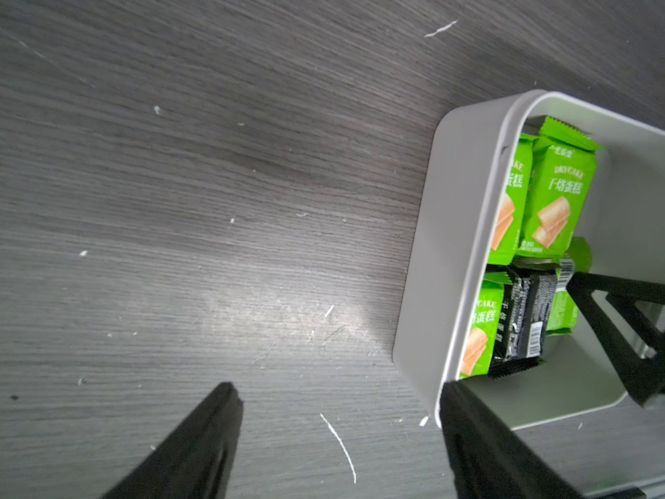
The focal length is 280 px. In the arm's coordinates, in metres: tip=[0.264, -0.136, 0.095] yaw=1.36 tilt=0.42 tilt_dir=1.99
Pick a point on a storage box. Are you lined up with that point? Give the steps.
Storage box: at (653, 176)
Where the gripper would land: (285, 301)
Error right in the picture: about 0.273 m
Error up in the picture: about 0.069 m
Picture right, in the arm's axes = (cos(yaw), sin(yaw)) = (cos(1.36), sin(1.36)) = (0.209, 0.978)
Picture up, in the arm's axes = (-sin(yaw), cos(yaw)) = (-0.978, 0.209)
Move = error right * picture right + error up * picture up = 0.273 * (0.209, 0.978) + 0.069 * (-0.978, 0.209) = (-0.010, 0.281) m
New position = tip + move = (0.264, -0.136) + (-0.010, 0.281) = (0.254, 0.145) m
Length of the move = sqrt((-0.010)^2 + 0.281^2) = 0.281 m
Lined up (within 0.02 m)? 0.281 >= 0.02, so no
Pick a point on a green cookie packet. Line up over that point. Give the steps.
Green cookie packet: at (481, 336)
Where the gripper would land: (285, 301)
Error right in the picture: about 0.119 m
Error up in the picture: about -0.026 m
Picture right, in the arm's axes = (cos(yaw), sin(yaw)) = (cos(1.36), sin(1.36)) = (0.209, 0.978)
Picture up, in the arm's axes = (-sin(yaw), cos(yaw)) = (-0.978, 0.209)
Move = error right * picture right + error up * picture up = 0.119 * (0.209, 0.978) + (-0.026) * (-0.978, 0.209) = (0.050, 0.111) m
New position = tip + move = (0.264, -0.136) + (0.050, 0.111) = (0.314, -0.025) m
Length of the move = sqrt(0.050^2 + 0.111^2) = 0.122 m
Lined up to begin with (within 0.02 m)? 0.122 >= 0.02, so no
